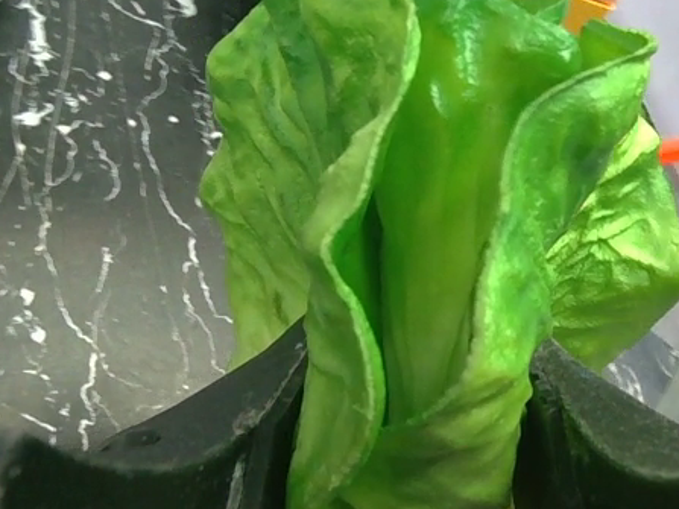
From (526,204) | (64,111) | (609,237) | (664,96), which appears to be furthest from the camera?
(664,96)

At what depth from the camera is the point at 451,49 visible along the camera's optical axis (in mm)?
85

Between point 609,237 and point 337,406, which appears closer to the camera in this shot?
point 337,406

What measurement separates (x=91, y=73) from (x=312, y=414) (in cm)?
40.1

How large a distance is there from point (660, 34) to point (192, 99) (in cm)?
60.0

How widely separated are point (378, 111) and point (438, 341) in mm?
30

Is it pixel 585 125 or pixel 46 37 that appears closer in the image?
pixel 585 125

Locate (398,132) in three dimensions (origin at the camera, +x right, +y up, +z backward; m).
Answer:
(0.008, 0.016, -0.086)

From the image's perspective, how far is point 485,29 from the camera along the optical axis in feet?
0.286

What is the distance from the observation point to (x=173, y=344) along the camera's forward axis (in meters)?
0.393

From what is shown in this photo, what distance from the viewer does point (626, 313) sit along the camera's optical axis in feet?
0.435

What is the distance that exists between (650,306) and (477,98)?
74 mm

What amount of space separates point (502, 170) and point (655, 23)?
0.824 metres

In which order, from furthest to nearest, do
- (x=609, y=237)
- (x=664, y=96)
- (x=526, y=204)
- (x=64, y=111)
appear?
(x=664, y=96)
(x=64, y=111)
(x=609, y=237)
(x=526, y=204)

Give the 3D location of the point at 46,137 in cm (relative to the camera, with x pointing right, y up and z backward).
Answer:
(-16.9, 6.9, -40.7)

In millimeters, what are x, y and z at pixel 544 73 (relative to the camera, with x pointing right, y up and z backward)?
(28, 25, -86)

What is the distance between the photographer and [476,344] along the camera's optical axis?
0.250ft

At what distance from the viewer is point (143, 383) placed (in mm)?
378

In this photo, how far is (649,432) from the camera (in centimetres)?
7.1

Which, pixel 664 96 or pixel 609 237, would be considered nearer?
pixel 609 237

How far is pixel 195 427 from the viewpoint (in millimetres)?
84

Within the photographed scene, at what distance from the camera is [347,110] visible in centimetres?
9.1
